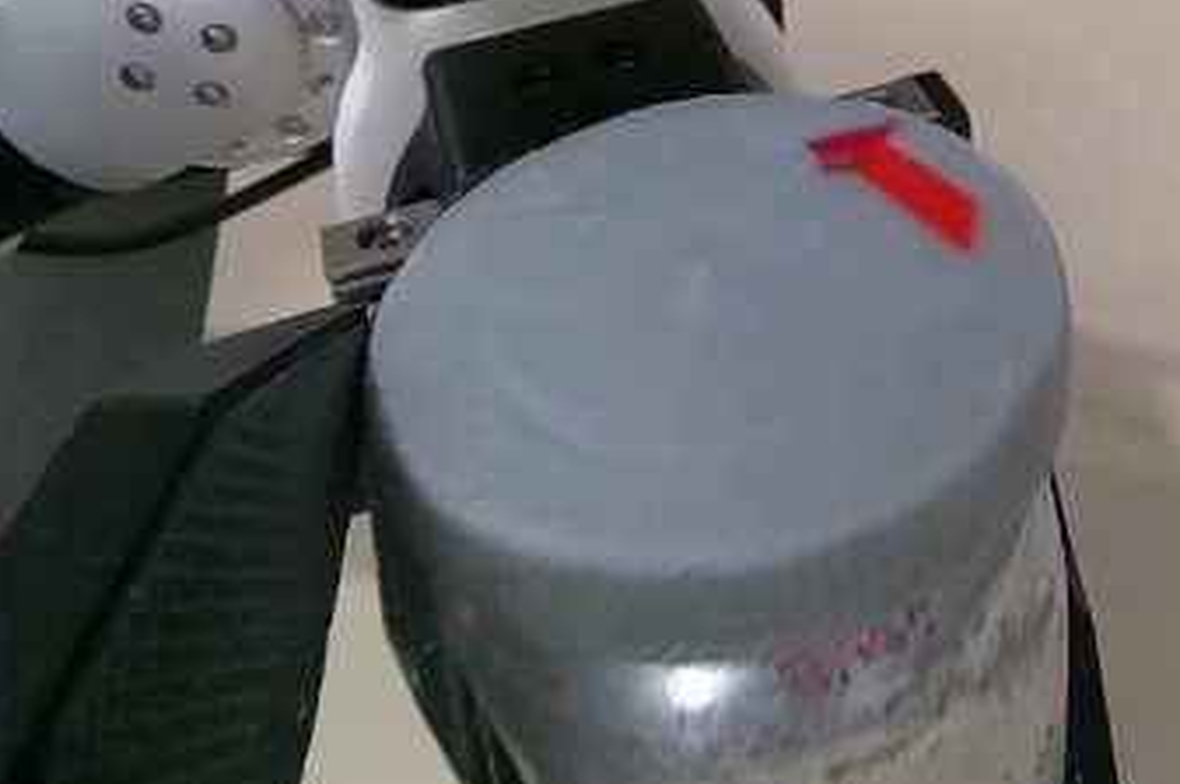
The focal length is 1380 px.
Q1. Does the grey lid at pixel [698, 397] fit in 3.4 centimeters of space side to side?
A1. No.

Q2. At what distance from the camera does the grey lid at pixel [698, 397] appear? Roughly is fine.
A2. About 9 centimeters.

